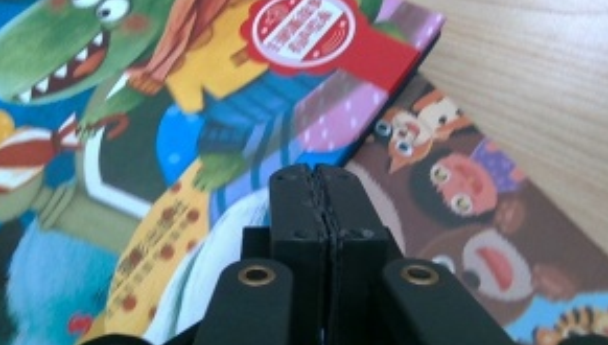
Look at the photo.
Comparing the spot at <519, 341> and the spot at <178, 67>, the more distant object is the spot at <178, 67>.
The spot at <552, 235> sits 4.4 in from the camera.
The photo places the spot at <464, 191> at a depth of 4.7 in.
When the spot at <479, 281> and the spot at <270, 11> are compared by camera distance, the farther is the spot at <270, 11>.
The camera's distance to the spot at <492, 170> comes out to 4.8 in.
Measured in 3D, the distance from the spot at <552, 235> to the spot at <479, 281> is 0.9 in.
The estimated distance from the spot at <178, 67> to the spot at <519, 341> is 4.4 in.
